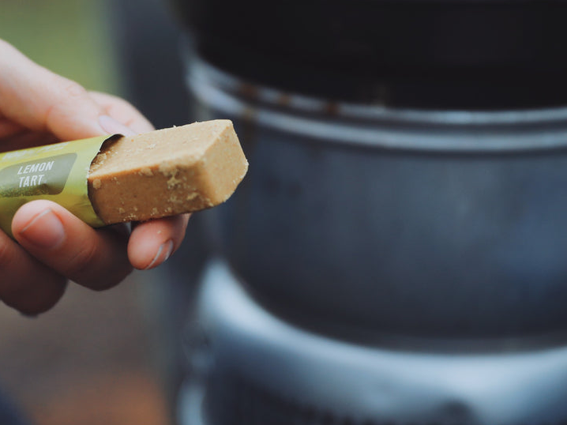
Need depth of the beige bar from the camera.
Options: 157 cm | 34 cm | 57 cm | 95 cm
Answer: 34 cm
